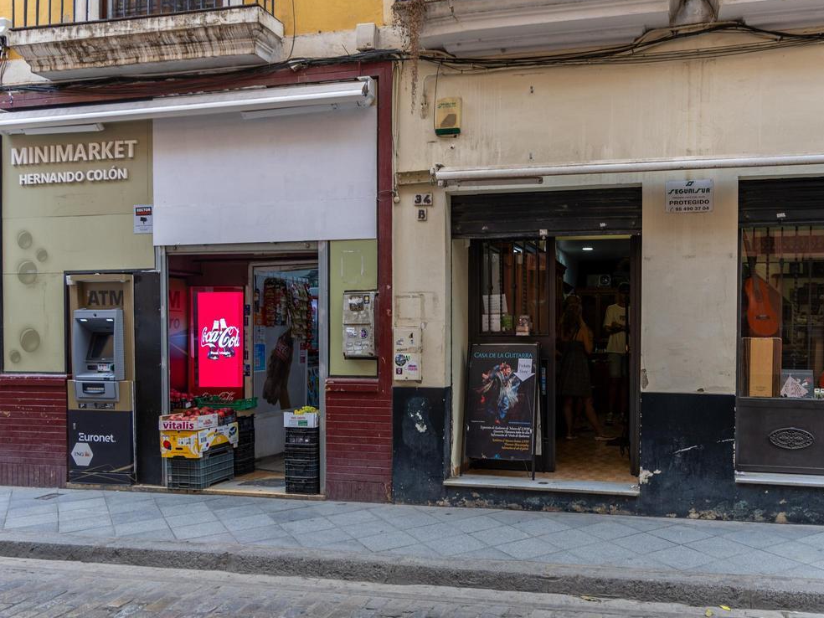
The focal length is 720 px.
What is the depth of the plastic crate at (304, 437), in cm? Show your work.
Endpoints: (284, 437), (319, 437)
Physical span ≈ 35.0 cm
Span in pixels = 319 − 284 = 35 px
Distance = focal length × physical span ÷ span in pixels = 720 × 35.0 ÷ 35 = 720.0 cm
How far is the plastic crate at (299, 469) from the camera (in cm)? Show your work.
Endpoints: (284, 468), (319, 468)
Physical span ≈ 36.2 cm
Span in pixels = 319 − 284 = 35 px
Distance = focal length × physical span ÷ span in pixels = 720 × 36.2 ÷ 35 = 744.7 cm
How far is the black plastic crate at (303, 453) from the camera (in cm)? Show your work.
Endpoints: (283, 454), (320, 453)
Physical span ≈ 37.2 cm
Span in pixels = √((320 − 283)² + (454 − 453)²) = 37 px
Distance = focal length × physical span ÷ span in pixels = 720 × 37.2 ÷ 37 = 723.9 cm
